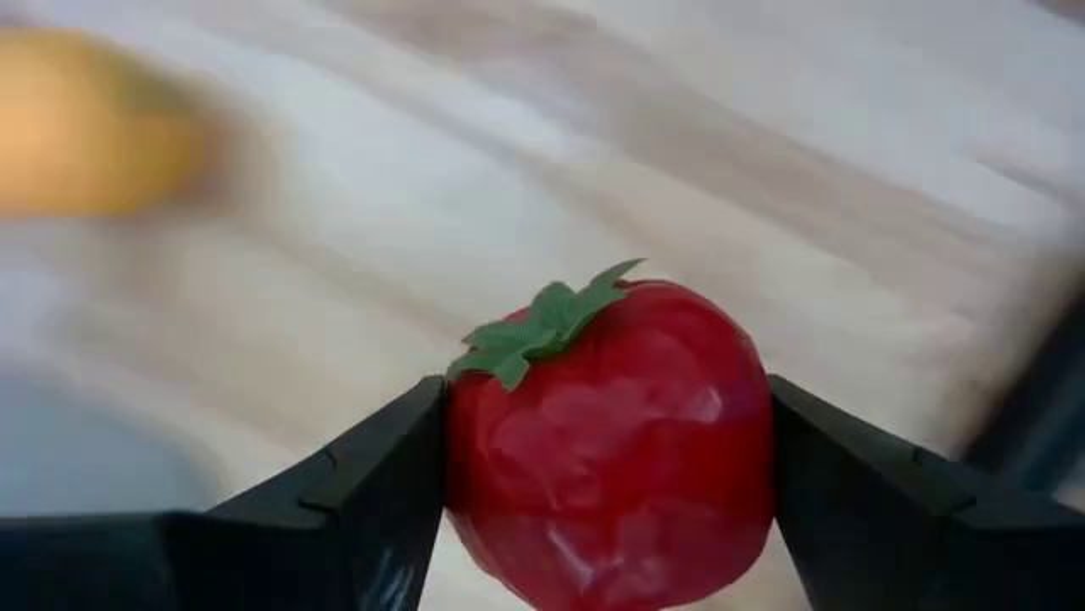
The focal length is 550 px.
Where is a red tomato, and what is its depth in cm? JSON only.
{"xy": [612, 459], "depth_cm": 8.2}
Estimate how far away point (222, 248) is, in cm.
20.4
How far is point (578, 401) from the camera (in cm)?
8.4
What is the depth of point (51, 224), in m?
0.21
